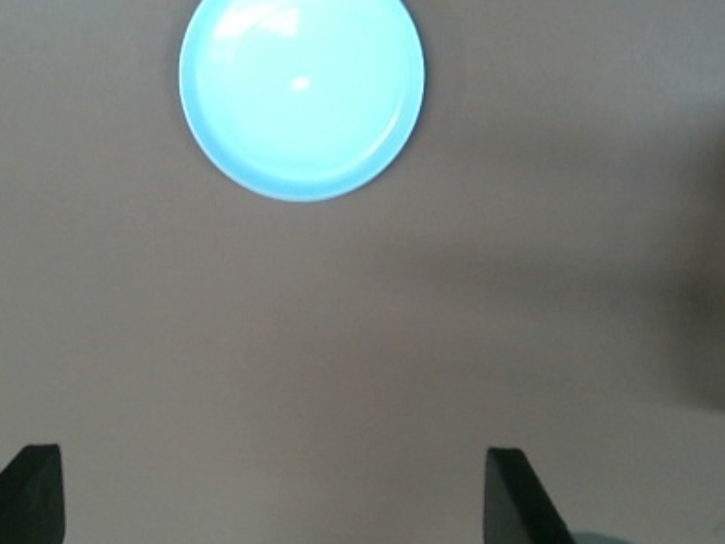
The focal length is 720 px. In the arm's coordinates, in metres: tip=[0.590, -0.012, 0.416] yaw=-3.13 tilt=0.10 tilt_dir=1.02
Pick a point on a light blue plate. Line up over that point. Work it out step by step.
Light blue plate: at (302, 52)
Where the gripper would land: (335, 202)
Gap right in the image ≈ -0.024 m
Gap up in the image ≈ 0.118 m
Image right, in the arm's axes = (cos(yaw), sin(yaw)) = (cos(-3.13), sin(-3.13)) = (-1.000, -0.012)
Image up, in the arm's axes = (-sin(yaw), cos(yaw)) = (0.012, -1.000)
Move = gap right × image right + gap up × image up = -0.024 × (-1.000, -0.012) + 0.118 × (0.012, -1.000) = (0.025, -0.118) m
New position = tip + move = (0.590, -0.012) + (0.025, -0.118) = (0.615, -0.130) m
Length of the move = √(0.025² + (-0.118)²) = 0.121 m
Already lined up (within 0.02 m)? 0.121 ≥ 0.02, so no
